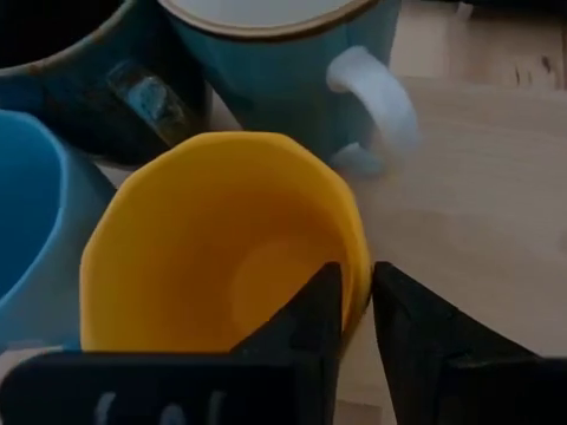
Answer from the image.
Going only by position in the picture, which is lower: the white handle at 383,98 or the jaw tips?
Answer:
The jaw tips
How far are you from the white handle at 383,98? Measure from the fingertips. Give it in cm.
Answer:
About 6.3 cm
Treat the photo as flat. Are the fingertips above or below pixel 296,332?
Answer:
Above
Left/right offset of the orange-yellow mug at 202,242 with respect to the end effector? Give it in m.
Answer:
0.056 m left
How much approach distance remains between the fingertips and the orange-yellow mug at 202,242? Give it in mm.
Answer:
About 31 mm
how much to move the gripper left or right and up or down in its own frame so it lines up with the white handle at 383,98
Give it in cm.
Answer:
0.8 cm right and 4.9 cm up
